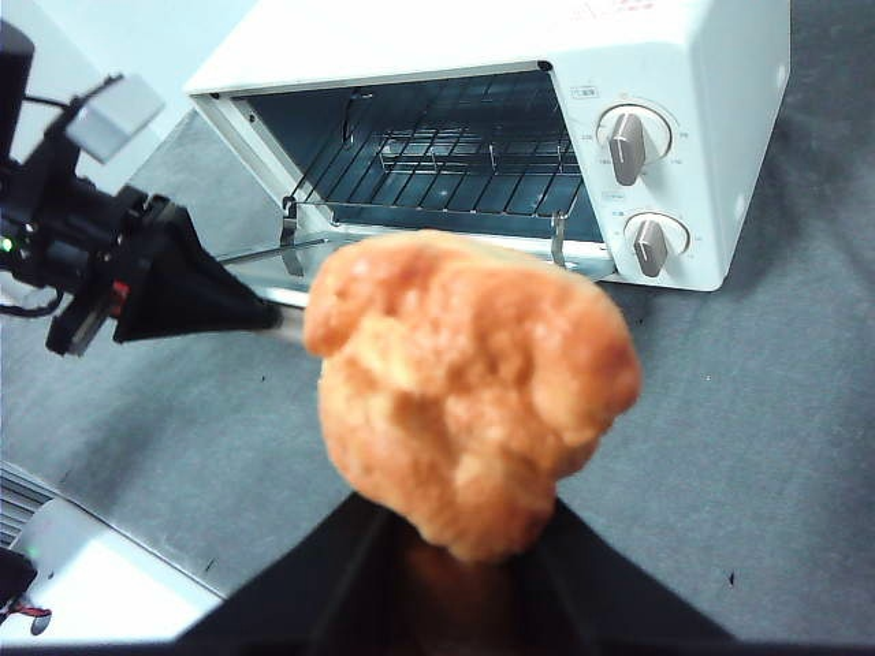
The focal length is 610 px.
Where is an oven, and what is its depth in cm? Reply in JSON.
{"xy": [711, 84], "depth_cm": 28.4}
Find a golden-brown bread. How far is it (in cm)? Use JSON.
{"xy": [465, 383], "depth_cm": 8.1}
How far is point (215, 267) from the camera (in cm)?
39.6
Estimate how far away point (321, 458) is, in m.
0.468
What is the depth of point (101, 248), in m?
0.357
